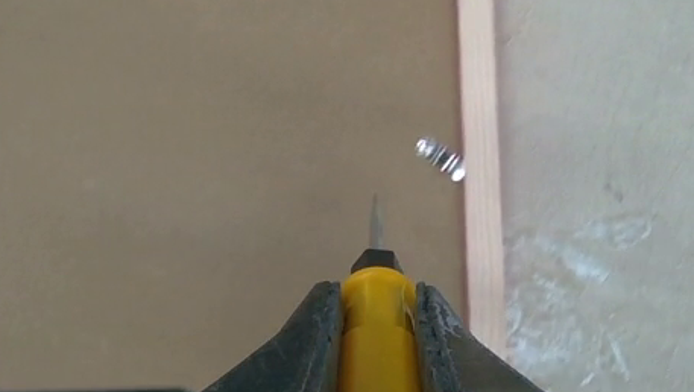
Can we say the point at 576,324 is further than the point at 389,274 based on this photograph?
Yes

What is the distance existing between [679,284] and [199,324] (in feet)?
0.65

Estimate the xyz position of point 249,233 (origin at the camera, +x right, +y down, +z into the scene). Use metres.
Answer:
(-0.038, 0.015, 0.268)

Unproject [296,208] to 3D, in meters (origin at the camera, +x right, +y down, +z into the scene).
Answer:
(-0.020, 0.005, 0.267)

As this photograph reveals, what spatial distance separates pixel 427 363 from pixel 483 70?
0.20m

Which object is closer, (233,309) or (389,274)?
(389,274)

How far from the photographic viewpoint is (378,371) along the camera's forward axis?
0.11 meters

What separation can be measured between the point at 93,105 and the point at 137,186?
3.9cm

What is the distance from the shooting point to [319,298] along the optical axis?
13.2 centimetres

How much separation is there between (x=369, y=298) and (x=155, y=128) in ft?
0.58

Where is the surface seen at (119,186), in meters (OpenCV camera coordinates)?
(-0.092, -0.004, 0.274)

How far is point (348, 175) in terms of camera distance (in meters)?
0.27

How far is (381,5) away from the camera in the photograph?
0.27 meters

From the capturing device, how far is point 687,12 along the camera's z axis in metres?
0.28

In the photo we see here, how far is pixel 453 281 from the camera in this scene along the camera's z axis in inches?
10.39

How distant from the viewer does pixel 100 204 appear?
0.897ft

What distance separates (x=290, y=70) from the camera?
273 mm

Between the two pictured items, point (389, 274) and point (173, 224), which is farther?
point (173, 224)

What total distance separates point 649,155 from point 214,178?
18.1cm

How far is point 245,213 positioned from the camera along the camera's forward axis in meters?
0.27

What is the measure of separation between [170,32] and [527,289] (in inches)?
7.19
